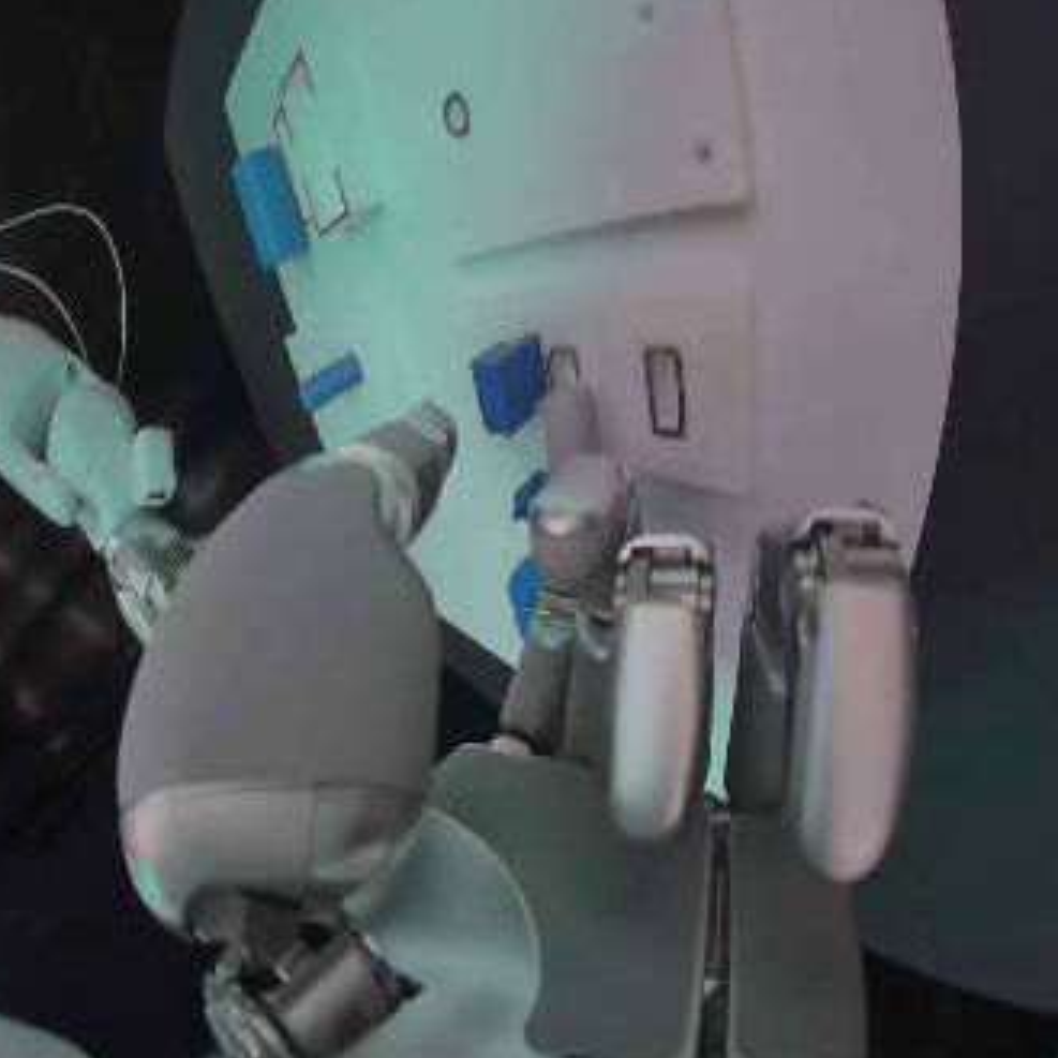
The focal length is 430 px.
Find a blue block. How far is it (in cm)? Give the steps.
Location: (265, 194)
Edge pixels: (252, 156), (286, 256)
Size in the image = sqrt((286 - 252)^2 + (256 - 156)^2) = 106 px
True size: about 5.7 cm
Distance from the camera = focal length * true size / size in the image = 430 * 5.7 / 106 = 23.1 cm
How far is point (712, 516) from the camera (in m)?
0.13
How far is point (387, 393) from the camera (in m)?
0.24
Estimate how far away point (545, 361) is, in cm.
15.1
